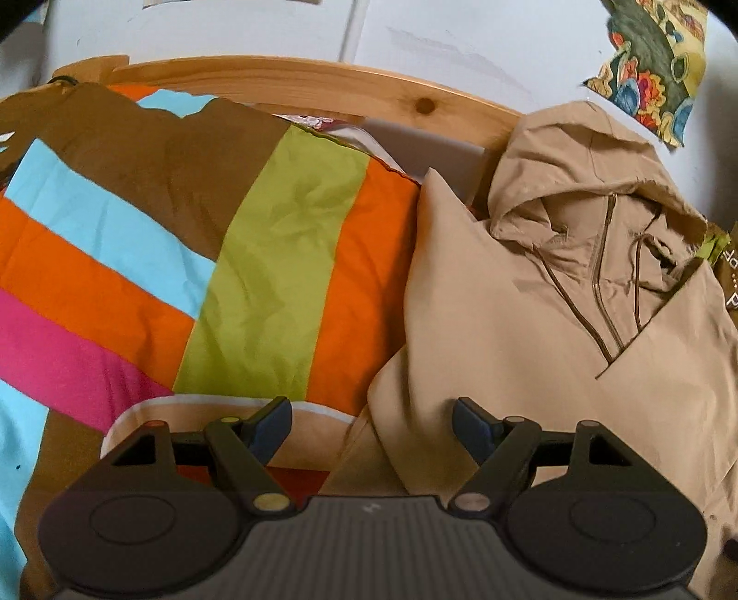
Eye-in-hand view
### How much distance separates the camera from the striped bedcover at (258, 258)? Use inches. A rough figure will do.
9 inches

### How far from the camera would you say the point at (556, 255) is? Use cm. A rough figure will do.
31 centimeters

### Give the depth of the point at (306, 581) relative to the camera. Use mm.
39 millimeters

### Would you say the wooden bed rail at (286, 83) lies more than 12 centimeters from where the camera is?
yep

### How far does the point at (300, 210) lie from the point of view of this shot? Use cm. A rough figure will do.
24 centimeters

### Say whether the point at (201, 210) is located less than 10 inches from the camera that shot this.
yep

